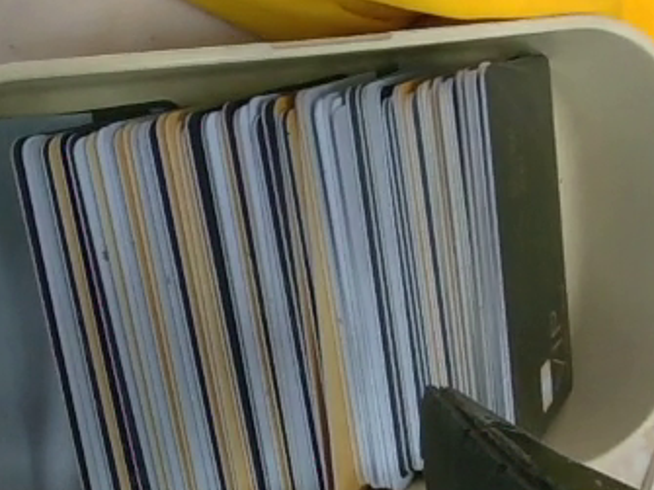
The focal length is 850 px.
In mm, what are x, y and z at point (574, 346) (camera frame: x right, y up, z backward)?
(65, -28, -237)

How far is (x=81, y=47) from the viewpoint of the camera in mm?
179

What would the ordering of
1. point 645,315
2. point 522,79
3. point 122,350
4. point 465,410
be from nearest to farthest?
point 465,410
point 122,350
point 522,79
point 645,315

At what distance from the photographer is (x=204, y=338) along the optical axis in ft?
0.530

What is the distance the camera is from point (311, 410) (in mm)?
174

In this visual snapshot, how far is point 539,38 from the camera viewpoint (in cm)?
18.4

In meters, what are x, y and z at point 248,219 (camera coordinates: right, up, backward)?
(-0.016, 0.005, -0.162)

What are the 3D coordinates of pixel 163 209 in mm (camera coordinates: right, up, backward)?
(-31, 7, -155)

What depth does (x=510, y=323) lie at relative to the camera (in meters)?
0.184

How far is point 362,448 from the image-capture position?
180mm

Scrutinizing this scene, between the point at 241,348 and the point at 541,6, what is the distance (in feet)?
0.302

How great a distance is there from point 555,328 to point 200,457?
0.321 feet

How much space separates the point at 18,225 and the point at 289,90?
0.059m

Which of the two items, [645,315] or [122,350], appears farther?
[645,315]

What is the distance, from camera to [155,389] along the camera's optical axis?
0.159 metres

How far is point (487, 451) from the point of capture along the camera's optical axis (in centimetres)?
11.9

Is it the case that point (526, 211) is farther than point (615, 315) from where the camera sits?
No

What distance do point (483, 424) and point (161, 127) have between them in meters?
0.075

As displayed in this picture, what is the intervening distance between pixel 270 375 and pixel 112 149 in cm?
5.5

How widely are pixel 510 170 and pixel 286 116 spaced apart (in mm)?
51

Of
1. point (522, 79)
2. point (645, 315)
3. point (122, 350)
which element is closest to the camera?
point (122, 350)

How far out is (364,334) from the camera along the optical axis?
0.177 metres

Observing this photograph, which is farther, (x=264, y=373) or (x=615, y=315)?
(x=615, y=315)
